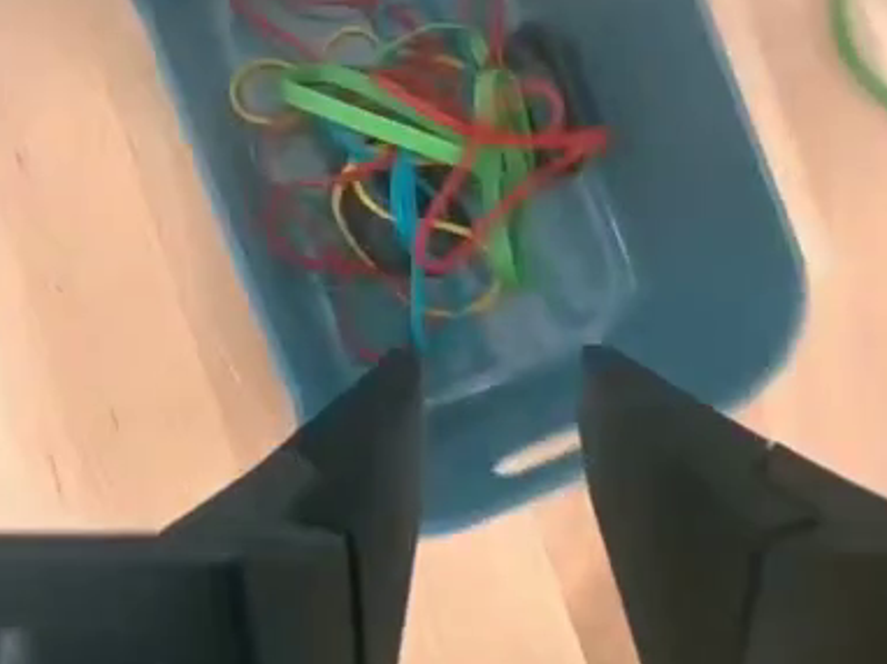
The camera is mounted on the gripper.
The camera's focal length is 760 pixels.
Input: What's the camera's distance to the bin at pixel (697, 196)?
Output: Relative to the camera, the bin at pixel (697, 196) sits at a depth of 22.8 centimeters.
Input: My fingers vs the bin at pixel (697, 196): how far apart, left to right?
Output: The horizontal offset in the image from the tool tip to the bin at pixel (697, 196) is 7.5 centimeters to the right.
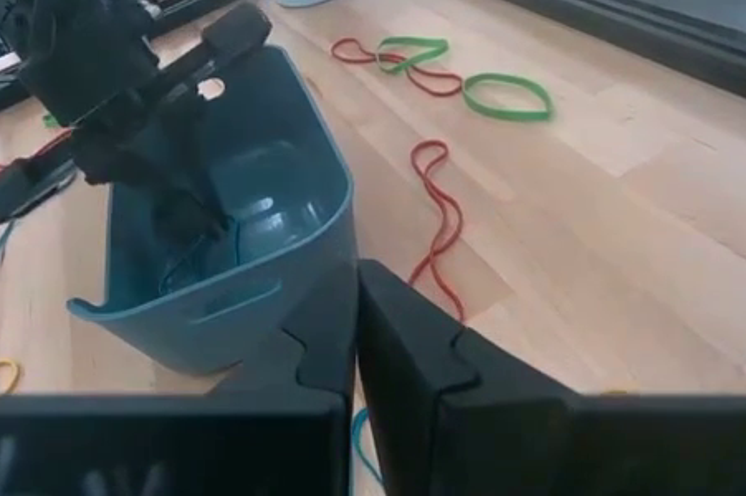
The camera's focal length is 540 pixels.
Input: What's the camera's distance to the blue-teal bin at pixel (275, 202)?
Output: Relative to the camera, the blue-teal bin at pixel (275, 202) sits at a depth of 36.6 centimeters.
Input: My fingers vs the blue-teal bin at pixel (275, 202): how far apart, left to right?
Output: The horizontal offset in the image from the tool tip to the blue-teal bin at pixel (275, 202) is 3.4 centimeters to the left.
